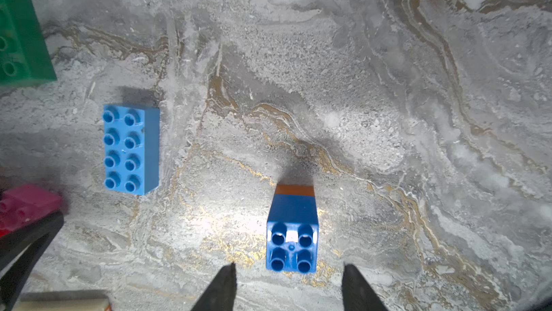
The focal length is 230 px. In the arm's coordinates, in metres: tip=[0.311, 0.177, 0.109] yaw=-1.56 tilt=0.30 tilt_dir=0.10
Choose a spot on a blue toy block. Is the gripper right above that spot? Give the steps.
Blue toy block: pixel (130, 122)
Going straight down, the gripper lands at: (293, 227)
Offset right in the image ≈ -0.122 m
Offset up in the image ≈ 0.055 m
Image right, in the arm's axes = (cos(yaw), sin(yaw)) = (cos(-1.56), sin(-1.56)) = (0.011, -1.000)
Image up, in the arm's axes = (-sin(yaw), cos(yaw)) = (1.000, 0.011)
Move = offset right × image right + offset up × image up = -0.122 × (0.011, -1.000) + 0.055 × (1.000, 0.011) = (0.054, 0.123) m
Target = tip + move = (0.311, 0.177) + (0.054, 0.123) = (0.365, 0.300) m
Distance to move = √(0.054² + 0.123²) = 0.134 m
Lined up (within 0.02 m)? 0.134 ≥ 0.02, so no
